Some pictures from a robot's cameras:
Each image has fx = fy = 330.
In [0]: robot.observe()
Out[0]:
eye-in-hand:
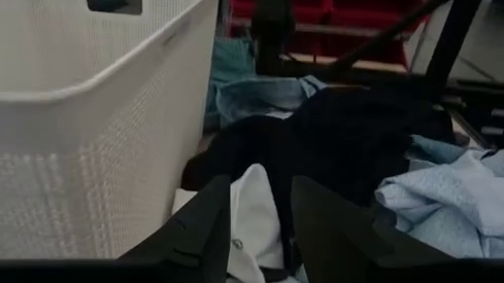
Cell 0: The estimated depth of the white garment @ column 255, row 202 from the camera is 28.8 centimeters.
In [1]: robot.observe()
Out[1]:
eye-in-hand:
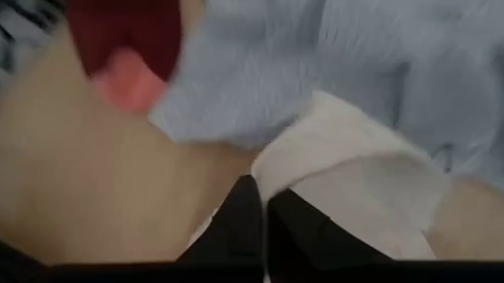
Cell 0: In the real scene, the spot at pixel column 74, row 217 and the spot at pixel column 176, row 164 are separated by 16.8 centimeters, point to point.
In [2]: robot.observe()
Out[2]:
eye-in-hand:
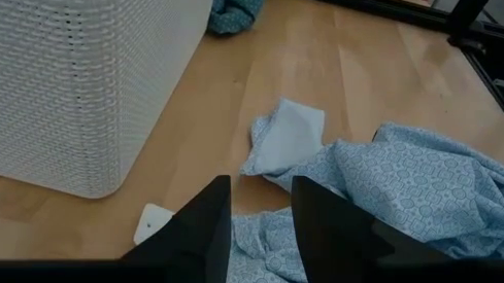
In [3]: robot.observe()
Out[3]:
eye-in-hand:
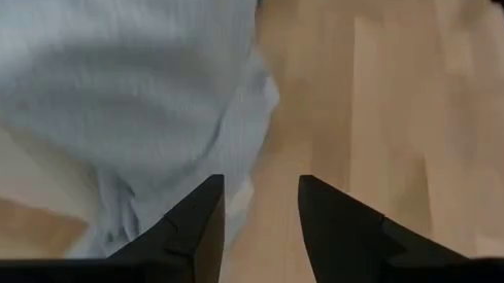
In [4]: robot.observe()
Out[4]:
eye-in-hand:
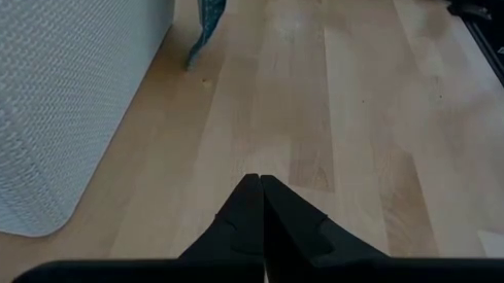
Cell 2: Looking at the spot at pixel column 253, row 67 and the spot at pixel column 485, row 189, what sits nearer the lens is the spot at pixel column 485, row 189.
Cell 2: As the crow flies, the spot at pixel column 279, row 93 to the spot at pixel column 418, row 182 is 21.2 centimeters.
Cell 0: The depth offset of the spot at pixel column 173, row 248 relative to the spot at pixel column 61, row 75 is -42.6 centimeters.
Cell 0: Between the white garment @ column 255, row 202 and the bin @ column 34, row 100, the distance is 20.1 centimeters.
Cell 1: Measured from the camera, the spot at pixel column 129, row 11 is 19.0 centimeters away.
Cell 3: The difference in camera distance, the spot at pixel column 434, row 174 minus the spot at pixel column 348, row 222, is 29.7 centimeters.
